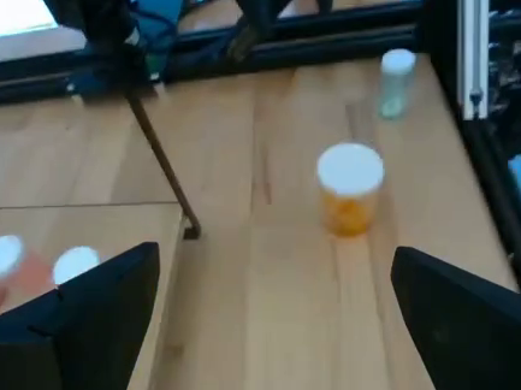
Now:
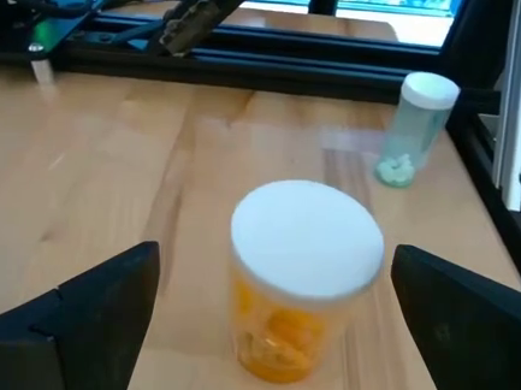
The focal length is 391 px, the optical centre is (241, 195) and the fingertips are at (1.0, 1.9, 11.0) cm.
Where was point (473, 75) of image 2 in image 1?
[441, 21]
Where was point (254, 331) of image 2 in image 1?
[334, 214]
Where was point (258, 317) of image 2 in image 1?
[334, 207]
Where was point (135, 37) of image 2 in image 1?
[209, 52]
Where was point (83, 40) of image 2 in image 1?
[179, 62]
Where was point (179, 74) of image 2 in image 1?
[243, 68]
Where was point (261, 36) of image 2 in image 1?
[293, 24]
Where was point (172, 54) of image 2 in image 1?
[237, 60]
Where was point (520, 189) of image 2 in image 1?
[471, 105]
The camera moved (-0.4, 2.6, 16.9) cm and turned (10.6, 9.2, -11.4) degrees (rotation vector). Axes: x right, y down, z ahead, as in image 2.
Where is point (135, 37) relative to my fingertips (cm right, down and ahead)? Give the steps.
Same point in image 1: (209, 52)
Lens distortion: small
Corrected for the turn = (209, 52) rotated by (-10.6, -9.2, 11.4) degrees = (169, 118)
Shift in y = 118 - 37 = 81 px
Pixels from centre = 118 - 195 = -77 px
Depth = (focal length · move down - pixels from centre · move ahead) / shift = (391 · 2.6 - (-77) · 16.9) / 81 = (1016.6 - (-1301.3)) / 81 = 2317.9 / 81 = 28.6 cm
Right of the camera ≈ -7.8 cm
Down from the camera ≈ -11.7 cm
From the fingertips = (right, down, depth) - fingertips = (-7.8, -11.7, 28.6) - (1.0, 1.9, 11.0) = (-8.8, -13.6, 17.6) cm
Would closing now pinch that exact spot? no
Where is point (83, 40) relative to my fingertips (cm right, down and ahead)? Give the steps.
Same point in image 1: (179, 62)
Lens distortion: small
Corrected for the turn = (179, 62) rotated by (-10.6, -9.2, 11.4) degrees = (138, 120)
Shift in y = 120 - 40 = 80 px
Pixels from centre = 120 - 195 = -75 px
Depth = (focal length · move down - pixels from centre · move ahead) / shift = (391 · 2.6 - (-75) · 16.9) / 80 = (1016.6 - (-1267.5)) / 80 = 2284.1 / 80 = 28.6 cm
Right of the camera ≈ -11.7 cm
Down from the camera ≈ -11.5 cm
From the fingertips = (right, down, depth) - fingertips = (-11.7, -11.5, 28.6) - (1.0, 1.9, 11.0) = (-12.7, -13.4, 17.6) cm
Would closing now pinch that exact spot? no
